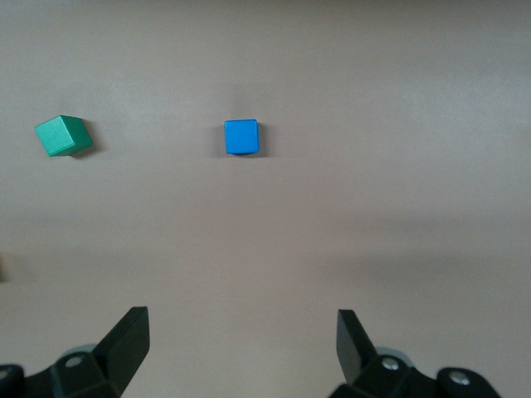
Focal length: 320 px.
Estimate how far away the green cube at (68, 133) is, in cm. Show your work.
Real span: about 6.8 cm
Opposite edges: (43, 145), (84, 126)
Span in pixels = sqrt((84 - 43)^2 + (145 - 126)^2) = 45 px
Distance from the camera = focal length * real span / span in pixels = 320 * 6.8 / 45 = 48.4 cm
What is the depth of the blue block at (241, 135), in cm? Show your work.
Real span: about 4.8 cm
Opposite edges: (241, 120), (241, 153)
Span in pixels = 153 - 120 = 33 px
Distance from the camera = focal length * real span / span in pixels = 320 * 4.8 / 33 = 46.5 cm
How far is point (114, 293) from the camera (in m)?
0.586
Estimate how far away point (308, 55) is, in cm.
51.1
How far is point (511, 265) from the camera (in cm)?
55.7
